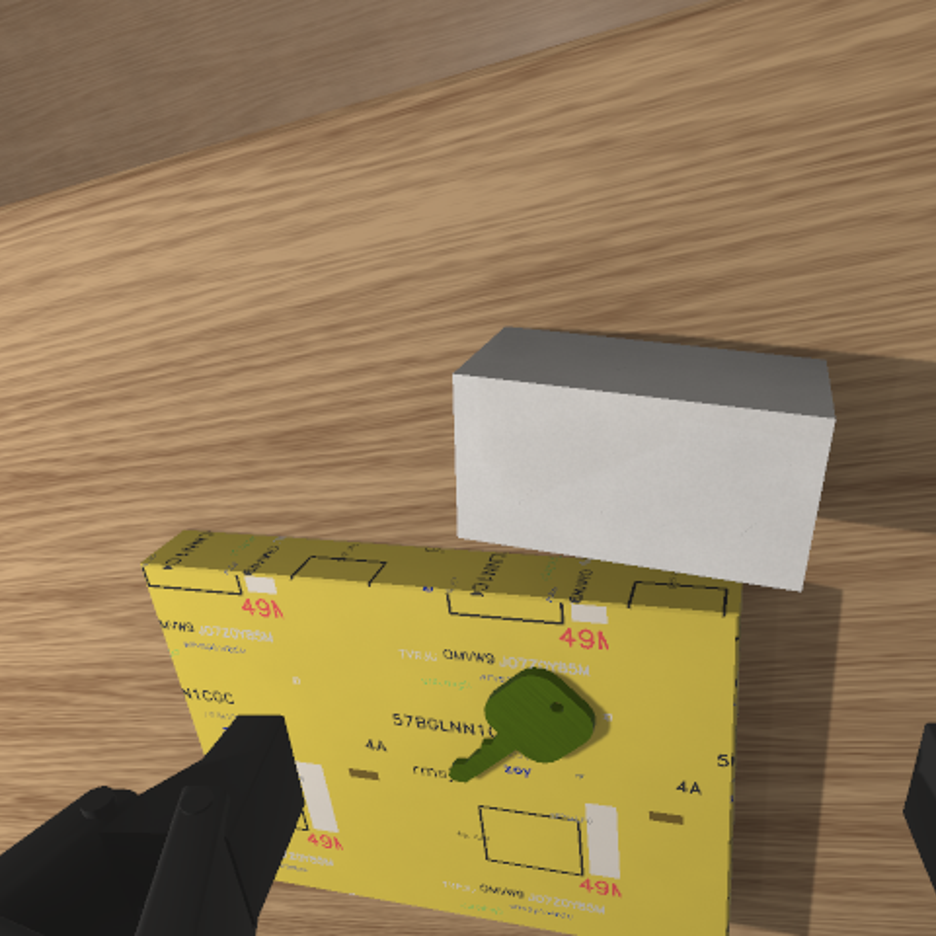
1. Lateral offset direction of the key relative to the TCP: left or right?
left
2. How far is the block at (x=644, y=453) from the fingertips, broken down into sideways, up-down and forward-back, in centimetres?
right 0.9; up 3.4; forward 5.6
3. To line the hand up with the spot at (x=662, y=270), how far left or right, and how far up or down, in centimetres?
right 1.4; up 6.4
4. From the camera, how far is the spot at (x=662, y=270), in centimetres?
19.5
